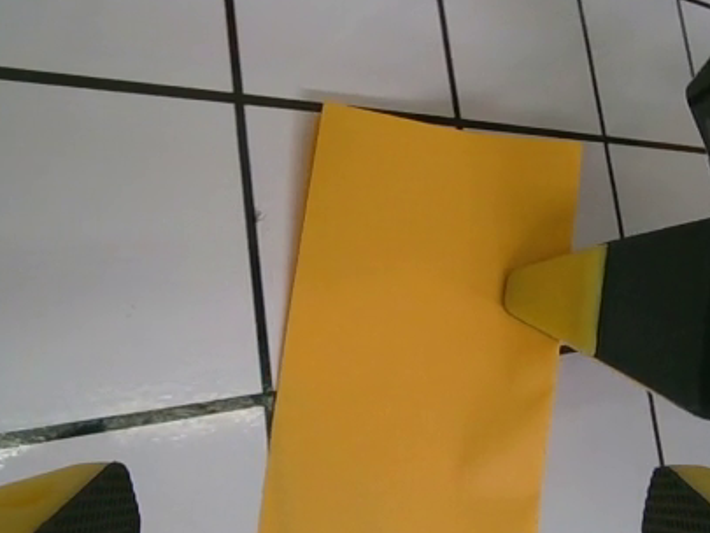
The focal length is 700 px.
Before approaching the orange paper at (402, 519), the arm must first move 0.2 in to the right and 4.6 in down.
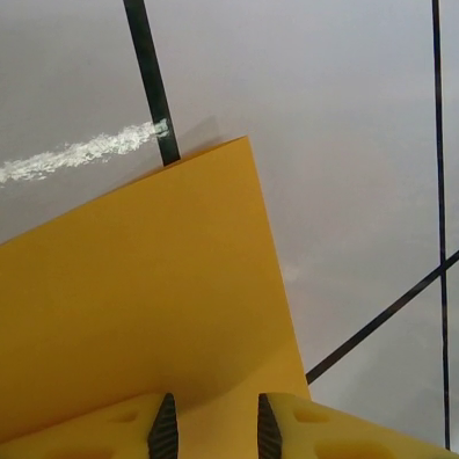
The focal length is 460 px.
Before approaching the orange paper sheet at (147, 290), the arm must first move 0.5 in to the left and 1.1 in up.
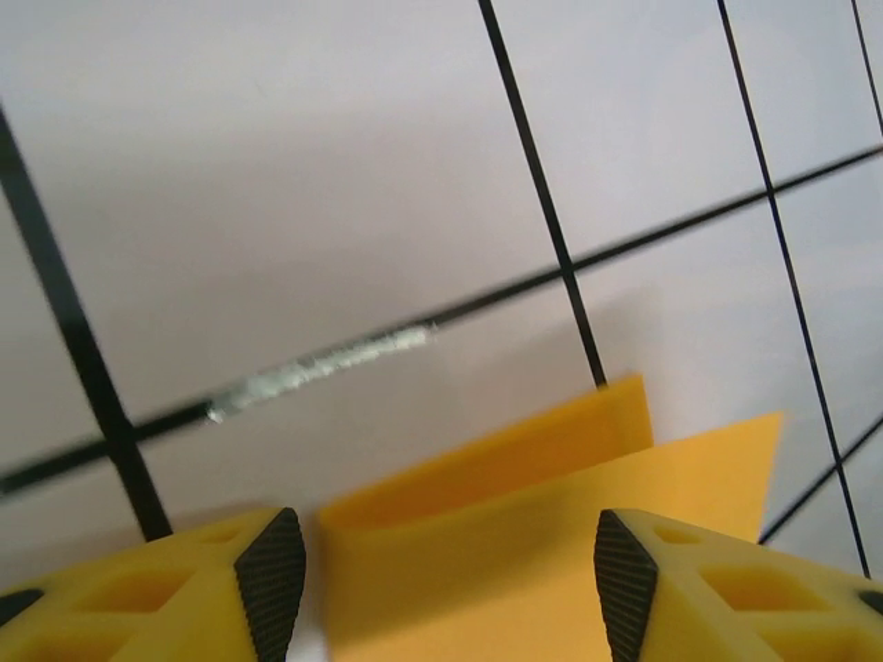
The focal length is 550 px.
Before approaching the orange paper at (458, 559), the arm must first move 0.1 in to the right and 0.7 in down.
